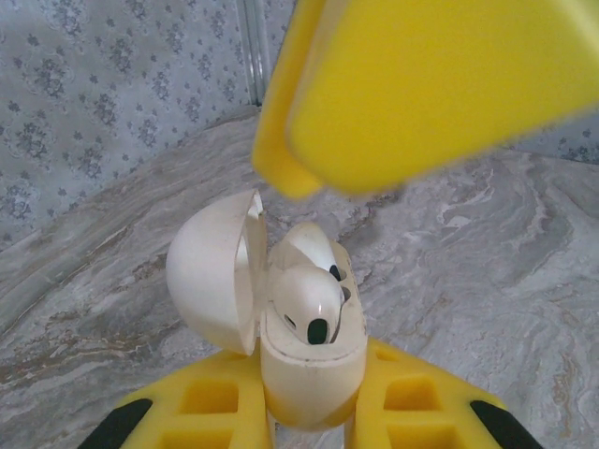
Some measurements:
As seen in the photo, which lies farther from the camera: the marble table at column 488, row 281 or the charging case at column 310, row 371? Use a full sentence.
For the marble table at column 488, row 281 versus the charging case at column 310, row 371, the deeper object is the marble table.
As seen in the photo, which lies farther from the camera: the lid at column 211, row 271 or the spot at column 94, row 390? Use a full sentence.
For the lid at column 211, row 271 versus the spot at column 94, row 390, the deeper object is the spot at column 94, row 390.
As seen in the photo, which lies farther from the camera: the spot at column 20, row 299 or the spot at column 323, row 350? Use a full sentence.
For the spot at column 20, row 299 versus the spot at column 323, row 350, the deeper object is the spot at column 20, row 299.
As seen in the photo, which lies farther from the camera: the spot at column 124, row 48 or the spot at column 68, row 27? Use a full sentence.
For the spot at column 124, row 48 versus the spot at column 68, row 27, the deeper object is the spot at column 124, row 48.
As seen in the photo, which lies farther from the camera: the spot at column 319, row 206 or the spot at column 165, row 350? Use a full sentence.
For the spot at column 319, row 206 versus the spot at column 165, row 350, the deeper object is the spot at column 319, row 206.
